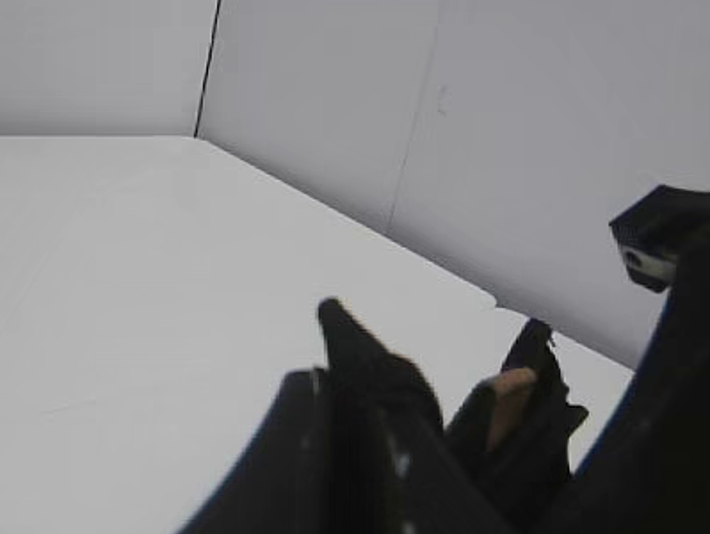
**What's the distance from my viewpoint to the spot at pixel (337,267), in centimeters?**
I'd say 73.1 cm.

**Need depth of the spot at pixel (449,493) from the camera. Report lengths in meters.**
Estimated at 0.088 m.

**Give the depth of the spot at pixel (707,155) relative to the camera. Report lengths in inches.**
26.2 in.

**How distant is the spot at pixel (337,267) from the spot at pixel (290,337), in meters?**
It's about 0.151 m.

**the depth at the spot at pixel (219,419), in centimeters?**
About 48.0 cm from the camera.

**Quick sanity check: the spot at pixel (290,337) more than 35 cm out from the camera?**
Yes

